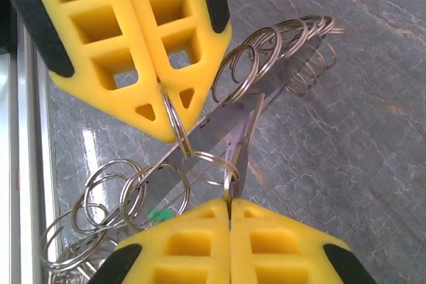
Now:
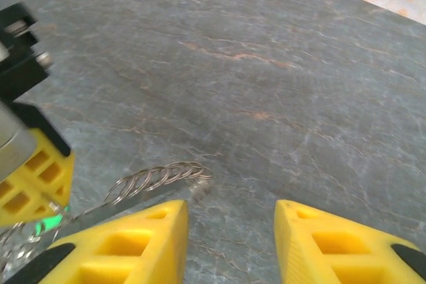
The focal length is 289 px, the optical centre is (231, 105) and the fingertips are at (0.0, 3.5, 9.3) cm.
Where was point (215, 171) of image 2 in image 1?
[325, 144]
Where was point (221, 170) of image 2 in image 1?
[331, 145]
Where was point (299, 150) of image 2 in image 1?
[420, 166]
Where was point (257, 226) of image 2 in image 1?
[343, 215]
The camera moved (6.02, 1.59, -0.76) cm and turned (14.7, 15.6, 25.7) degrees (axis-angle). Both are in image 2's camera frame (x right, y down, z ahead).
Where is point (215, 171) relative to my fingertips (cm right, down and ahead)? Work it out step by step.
Match in image 1: (325, 144)
Lens distortion: small
Corrected for the turn = (325, 144) rotated by (-14.7, -15.6, -25.7) degrees = (272, 189)
Shift in x = 272 - 215 = 57 px
Pixels from centre = 272 - 231 = 41 px
Depth = (focal length * move right - pixels from centre * move ahead) / shift = (289 * 6.02 - 41 * (-0.76)) / 57 = (1739.78 - (-31.16)) / 57 = 1770.94 / 57 = 31.1 cm
Right of the camera = (x - centre x) * depth / focal length = (215 - 231) * 31.1 / 289 = -1.7 cm
Down from the camera = (y - centre y) * depth / focal length = (171 - 105) * 31.1 / 289 = 7.1 cm
From the fingertips = (right, down, depth) - fingertips = (-1.7, 7.1, 31.1) - (0.0, 3.5, 9.3) = (-1.7, 3.6, 21.8) cm
If I closed now, would that point be between the fingertips? no
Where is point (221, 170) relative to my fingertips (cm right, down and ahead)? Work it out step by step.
Match in image 1: (331, 145)
Lens distortion: small
Corrected for the turn = (331, 145) rotated by (-14.7, -15.6, -25.7) degrees = (277, 187)
Shift in x = 277 - 221 = 56 px
Pixels from centre = 277 - 231 = 46 px
Depth = (focal length * move right - pixels from centre * move ahead) / shift = (289 * 6.02 - 46 * (-0.76)) / 56 = (1739.78 - (-34.96)) / 56 = 1774.74 / 56 = 31.7 cm
Right of the camera = (x - centre x) * depth / focal length = (221 - 231) * 31.7 / 289 = -1.1 cm
Down from the camera = (y - centre y) * depth / focal length = (170 - 105) * 31.7 / 289 = 7.1 cm
From the fingertips = (right, down, depth) - fingertips = (-1.1, 7.1, 31.7) - (0.0, 3.5, 9.3) = (-1.1, 3.6, 22.4) cm
If I closed now, would that point be between the fingertips? no
